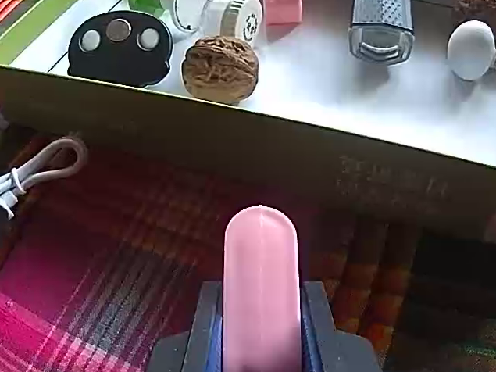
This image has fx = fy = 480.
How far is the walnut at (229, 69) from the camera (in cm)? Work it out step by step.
True size ~ 2.9 cm
Edge pixels: (181, 69), (258, 69)
Apparent size = 258 - 181 = 77 px
Distance = focal length * true size / apparent size = 480 * 2.9 / 77 = 18.1 cm
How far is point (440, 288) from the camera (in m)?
0.14
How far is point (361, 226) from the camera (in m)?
0.15
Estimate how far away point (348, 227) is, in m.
0.15
